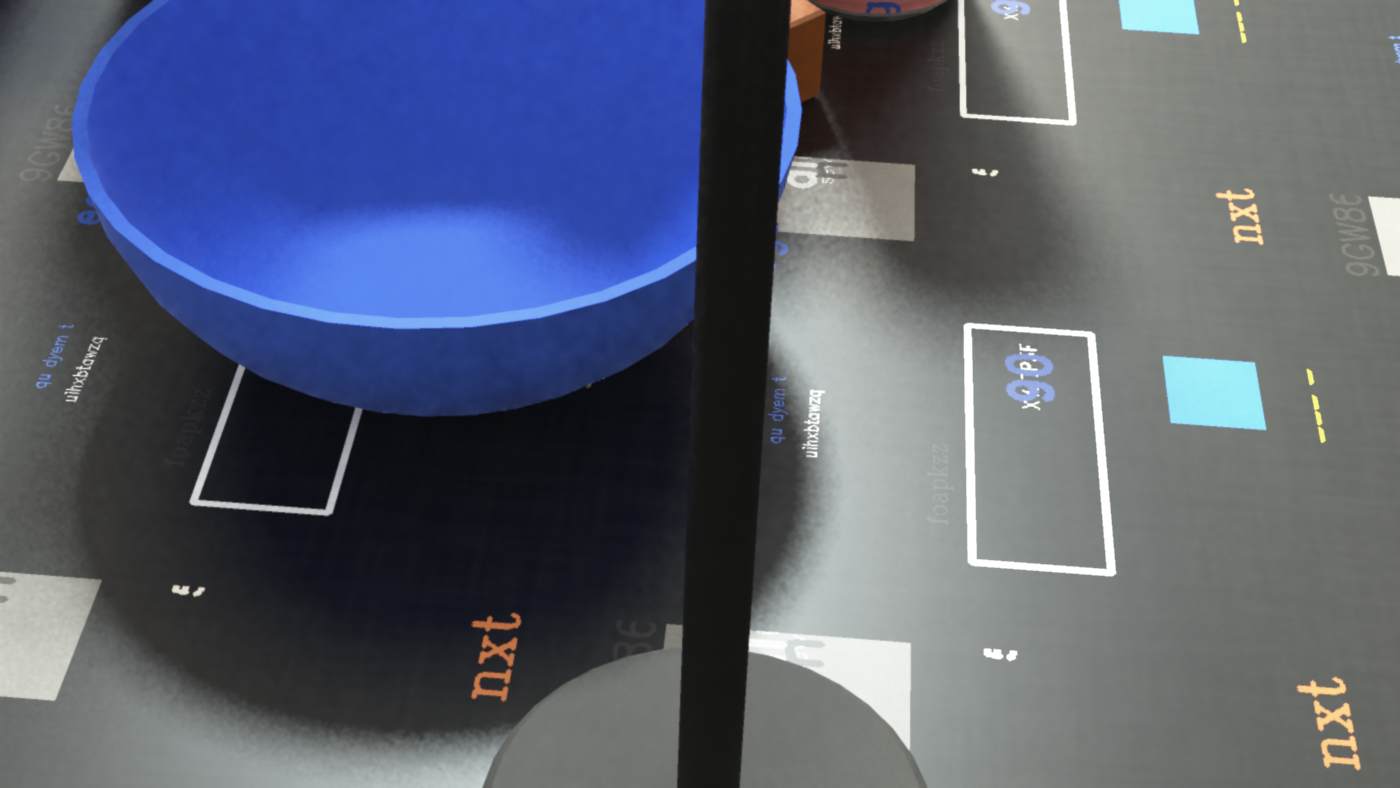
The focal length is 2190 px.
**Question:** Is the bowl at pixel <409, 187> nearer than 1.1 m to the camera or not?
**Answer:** yes

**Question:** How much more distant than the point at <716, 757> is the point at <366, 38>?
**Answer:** 0.156 m

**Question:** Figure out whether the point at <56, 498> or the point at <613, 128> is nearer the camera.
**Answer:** the point at <56, 498>

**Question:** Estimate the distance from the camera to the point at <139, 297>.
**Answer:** 0.489 m

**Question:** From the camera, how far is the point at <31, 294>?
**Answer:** 0.489 m

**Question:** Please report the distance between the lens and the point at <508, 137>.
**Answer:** 0.520 m

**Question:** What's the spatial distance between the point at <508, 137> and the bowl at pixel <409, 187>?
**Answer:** 0.027 m

